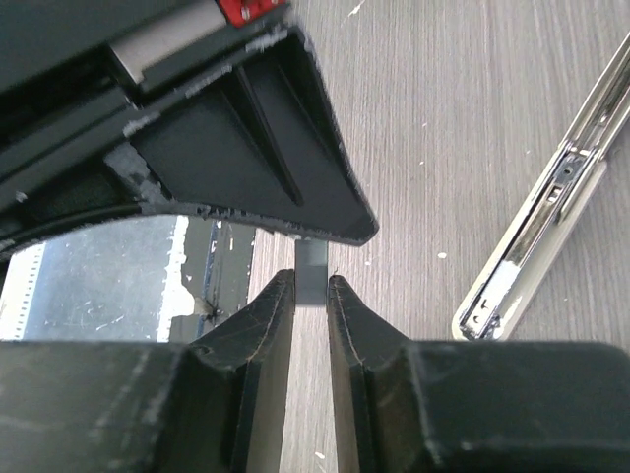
### How much distance separates the camera from the spot at pixel (x=66, y=251)? Answer in a sentence.
Along the camera's viewing axis, the spot at pixel (x=66, y=251) is 59.2 cm out.

### Could you tell me how far apart the spot at pixel (x=66, y=251) and the spot at pixel (x=442, y=373) really are? Answer in a sentence.
In the real scene, the spot at pixel (x=66, y=251) and the spot at pixel (x=442, y=373) are separated by 68.7 cm, point to point.

### Is the distance from the camera to the spot at pixel (x=32, y=166) smaller than the distance from the camera to the spot at pixel (x=10, y=321)?
Yes.

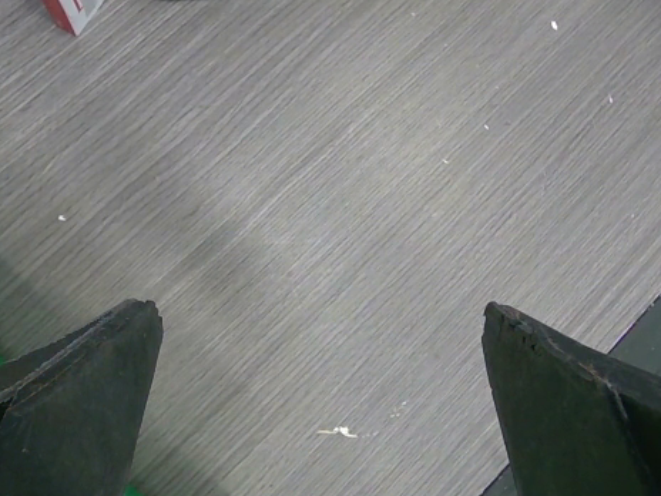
### How much distance separates the camera from the spot at pixel (x=379, y=201)? Answer in a sentence.
Along the camera's viewing axis, the spot at pixel (x=379, y=201) is 31.9 cm out.

### Could you tell me how far apart the spot at pixel (x=456, y=46) and the spot at pixel (x=399, y=177) really are? Answer in a sentence.
In the real scene, the spot at pixel (x=456, y=46) and the spot at pixel (x=399, y=177) are separated by 8.5 cm, point to point.

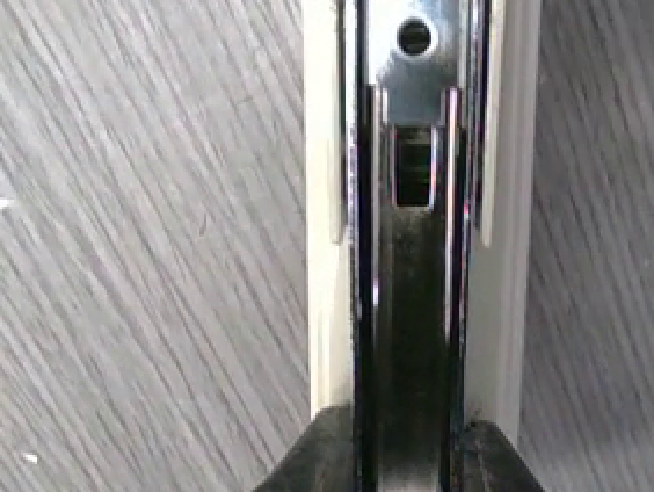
### How much distance separates the camera from the spot at pixel (x=191, y=114)? Answer in a sentence.
Along the camera's viewing axis, the spot at pixel (x=191, y=114) is 14.3 cm out.

### Could you tell me how far apart the spot at pixel (x=223, y=479) and the spot at pixel (x=573, y=47) really are? Answer in a sentence.
In the real scene, the spot at pixel (x=223, y=479) and the spot at pixel (x=573, y=47) are separated by 9.7 cm, point to point.

